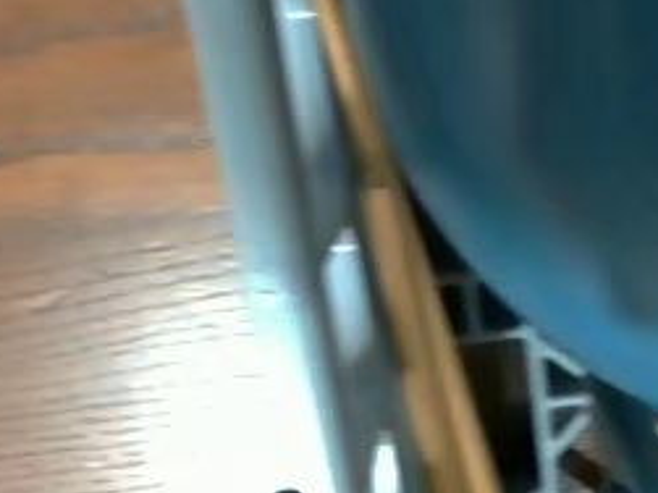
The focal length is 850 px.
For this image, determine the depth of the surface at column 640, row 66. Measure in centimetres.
9cm
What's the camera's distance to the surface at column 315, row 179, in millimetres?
126mm
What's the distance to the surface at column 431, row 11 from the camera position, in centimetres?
11cm
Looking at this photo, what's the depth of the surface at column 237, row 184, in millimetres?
115mm
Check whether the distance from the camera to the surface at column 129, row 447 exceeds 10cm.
yes
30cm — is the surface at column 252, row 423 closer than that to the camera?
yes
